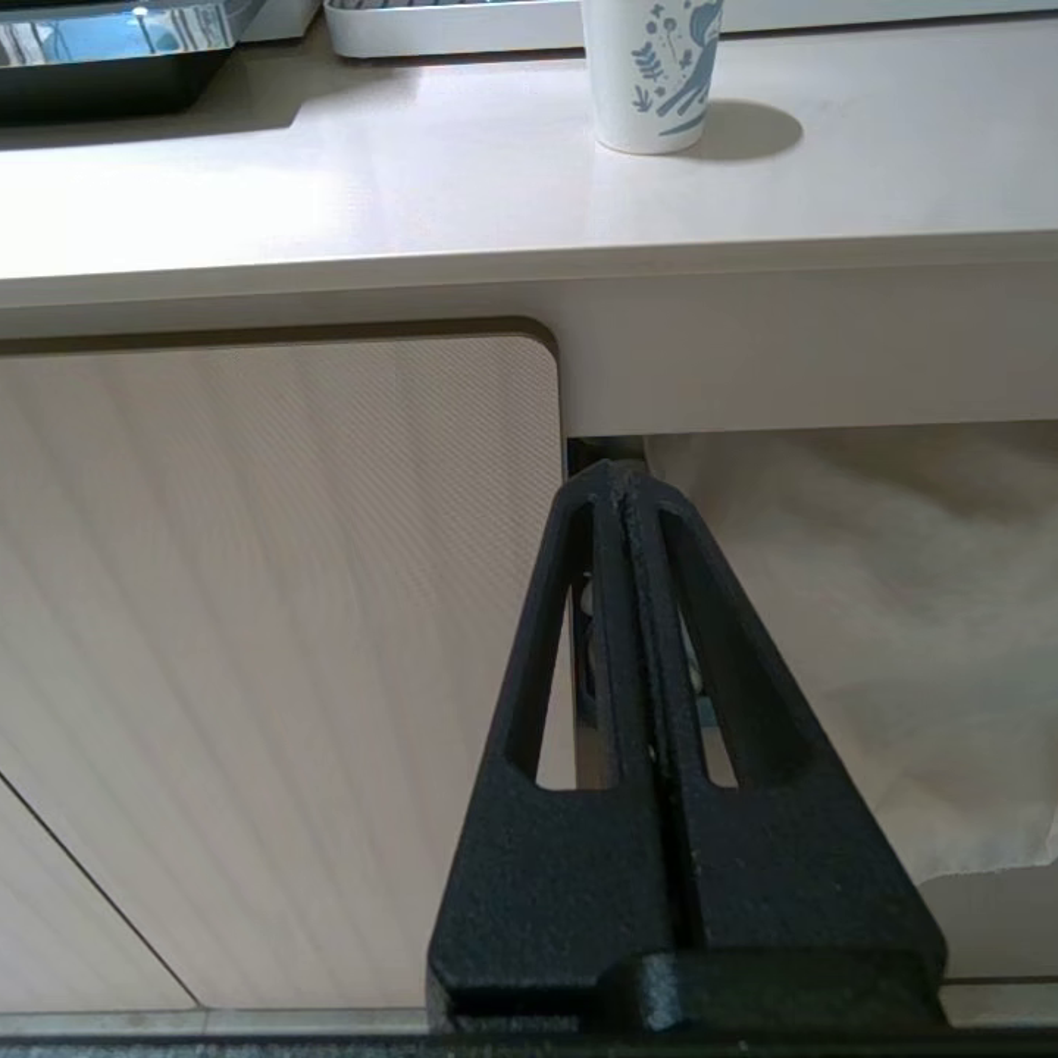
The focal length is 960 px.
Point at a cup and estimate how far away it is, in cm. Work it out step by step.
Pixel: (637, 122)
Edges: (589, 77), (711, 77)
Apparent span = 711 - 589 = 122 px
Real span: about 5.5 cm
Depth = focal length * real span / apparent span = 960 * 5.5 / 122 = 43.3 cm
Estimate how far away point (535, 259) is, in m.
0.395
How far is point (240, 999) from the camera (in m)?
0.979
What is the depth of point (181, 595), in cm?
53.2
